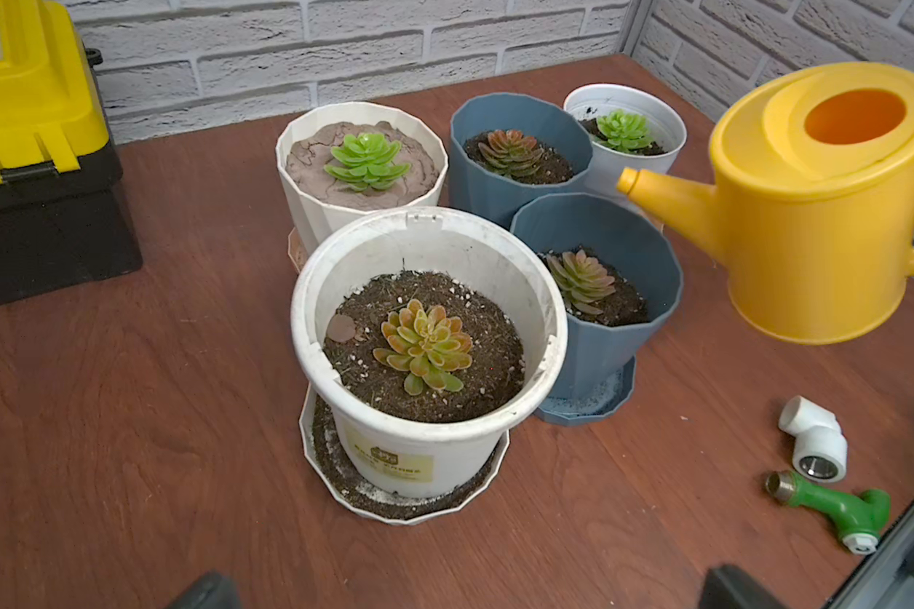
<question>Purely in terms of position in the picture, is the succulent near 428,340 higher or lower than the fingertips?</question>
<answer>higher</answer>
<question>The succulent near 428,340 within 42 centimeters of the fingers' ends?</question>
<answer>yep</answer>
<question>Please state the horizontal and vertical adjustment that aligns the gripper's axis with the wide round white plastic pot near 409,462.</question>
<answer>left by 3.9 centimeters, down by 12.6 centimeters</answer>
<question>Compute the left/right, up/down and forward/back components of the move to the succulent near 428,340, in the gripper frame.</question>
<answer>left by 2.8 centimeters, down by 7.0 centimeters, forward by 20.7 centimeters</answer>
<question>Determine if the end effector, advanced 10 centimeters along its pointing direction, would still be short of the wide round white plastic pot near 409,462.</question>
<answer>yep</answer>
